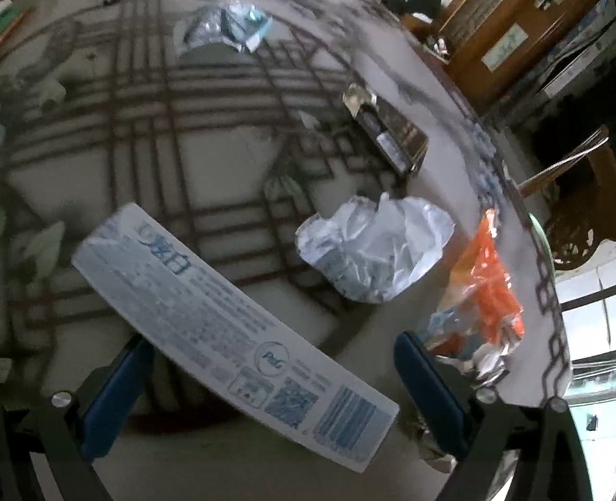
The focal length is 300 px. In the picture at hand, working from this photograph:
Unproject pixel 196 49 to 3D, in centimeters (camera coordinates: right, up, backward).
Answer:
(-9.5, 18.2, -20.8)

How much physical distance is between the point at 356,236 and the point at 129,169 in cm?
13.9

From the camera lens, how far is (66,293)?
0.384 feet

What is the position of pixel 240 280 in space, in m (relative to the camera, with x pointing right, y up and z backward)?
(-0.037, -0.017, -0.159)

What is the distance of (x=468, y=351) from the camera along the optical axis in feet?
0.542

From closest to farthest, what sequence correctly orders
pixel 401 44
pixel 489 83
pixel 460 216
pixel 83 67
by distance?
pixel 83 67, pixel 460 216, pixel 401 44, pixel 489 83

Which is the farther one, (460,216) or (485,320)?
(460,216)

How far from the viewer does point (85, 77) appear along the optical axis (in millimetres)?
158

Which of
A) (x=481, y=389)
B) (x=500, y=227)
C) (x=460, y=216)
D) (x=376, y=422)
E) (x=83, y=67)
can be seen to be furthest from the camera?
(x=500, y=227)

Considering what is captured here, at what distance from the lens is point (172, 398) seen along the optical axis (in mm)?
124

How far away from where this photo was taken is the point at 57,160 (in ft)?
0.439

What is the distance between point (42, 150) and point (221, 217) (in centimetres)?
13.9

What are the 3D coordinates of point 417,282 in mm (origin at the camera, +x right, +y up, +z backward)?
(81, -23, -208)

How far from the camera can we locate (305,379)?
105mm

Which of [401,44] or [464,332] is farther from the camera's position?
[401,44]

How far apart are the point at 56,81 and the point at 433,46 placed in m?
2.487

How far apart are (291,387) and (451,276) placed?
0.489 feet

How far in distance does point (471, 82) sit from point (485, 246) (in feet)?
7.965

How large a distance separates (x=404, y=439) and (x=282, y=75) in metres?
0.303

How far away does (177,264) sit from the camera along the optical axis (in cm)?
10.0

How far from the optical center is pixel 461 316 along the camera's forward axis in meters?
0.171

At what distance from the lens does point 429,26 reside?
1.850m

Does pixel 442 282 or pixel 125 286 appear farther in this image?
pixel 442 282
